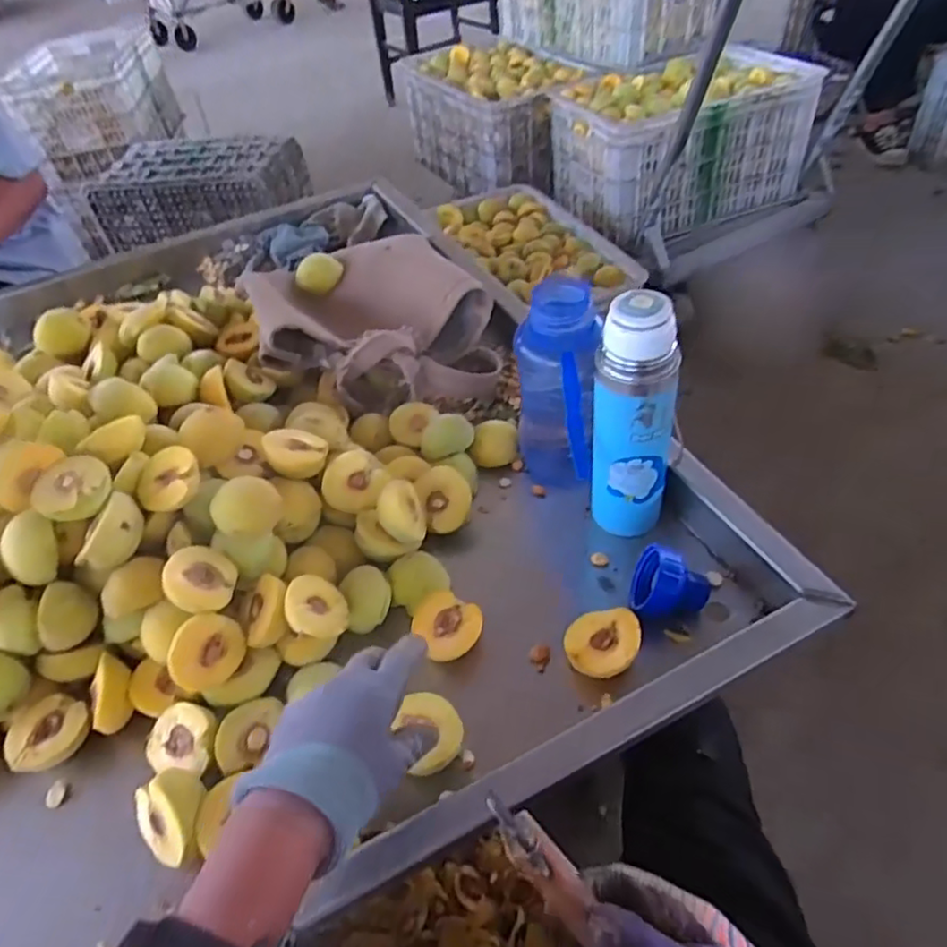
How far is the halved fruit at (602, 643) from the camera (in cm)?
52.9
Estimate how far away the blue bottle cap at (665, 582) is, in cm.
54.8
